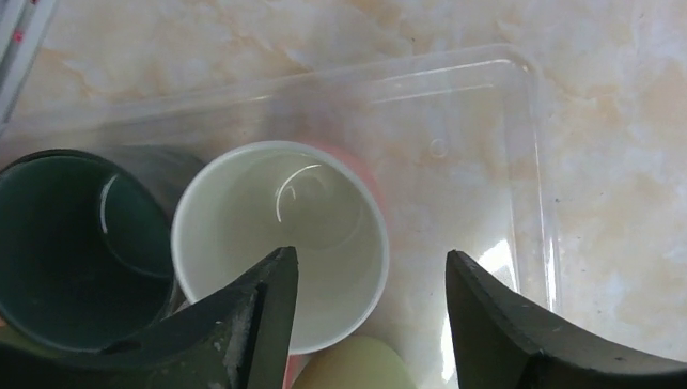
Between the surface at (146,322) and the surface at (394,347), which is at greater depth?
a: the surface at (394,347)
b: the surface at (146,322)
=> a
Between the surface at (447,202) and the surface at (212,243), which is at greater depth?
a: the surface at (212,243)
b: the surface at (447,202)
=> b
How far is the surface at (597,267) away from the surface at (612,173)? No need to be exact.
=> 2 in.
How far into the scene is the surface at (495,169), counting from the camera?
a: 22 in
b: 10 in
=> b
